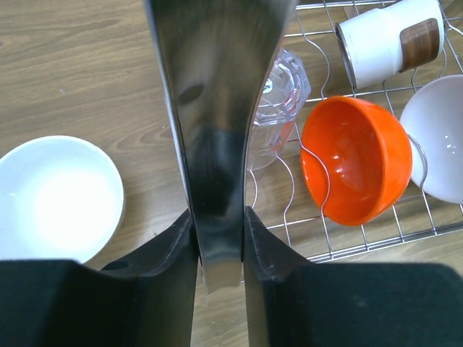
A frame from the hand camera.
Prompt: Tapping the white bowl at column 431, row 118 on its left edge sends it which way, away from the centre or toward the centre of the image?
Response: Away from the centre

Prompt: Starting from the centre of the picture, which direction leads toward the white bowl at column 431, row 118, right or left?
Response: Right

